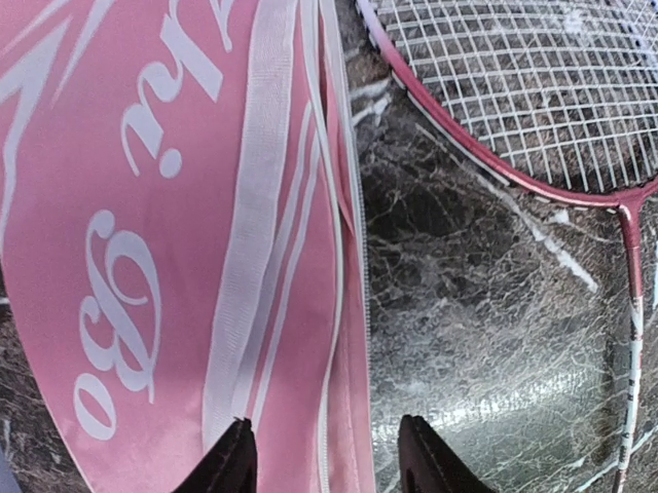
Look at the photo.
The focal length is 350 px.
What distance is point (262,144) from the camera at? ~5.1in
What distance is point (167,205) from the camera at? ~5.1in
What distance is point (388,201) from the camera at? ~5.3in
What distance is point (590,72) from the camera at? ~5.1in
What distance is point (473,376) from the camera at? ~5.3in
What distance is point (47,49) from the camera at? ~5.1in
